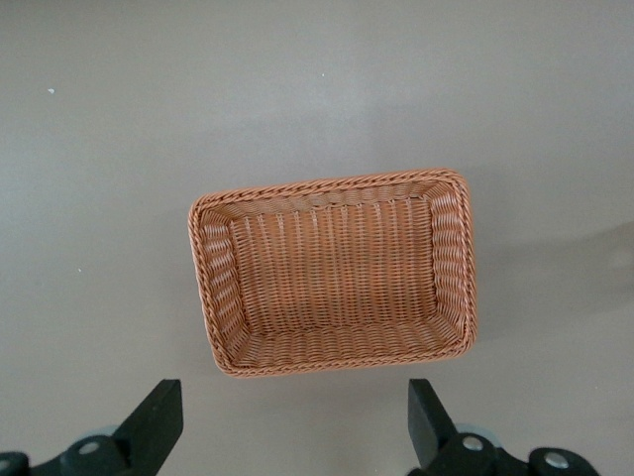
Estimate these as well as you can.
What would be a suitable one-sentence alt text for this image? An empty brown woven basket sits on a plain grey surface, with two black gripper fingers at the bottom edge.
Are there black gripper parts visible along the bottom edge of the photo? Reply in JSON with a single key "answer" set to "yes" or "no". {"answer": "yes"}
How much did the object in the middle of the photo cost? Can't tell from the photo.
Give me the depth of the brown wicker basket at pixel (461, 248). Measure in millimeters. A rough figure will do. about 467 millimetres
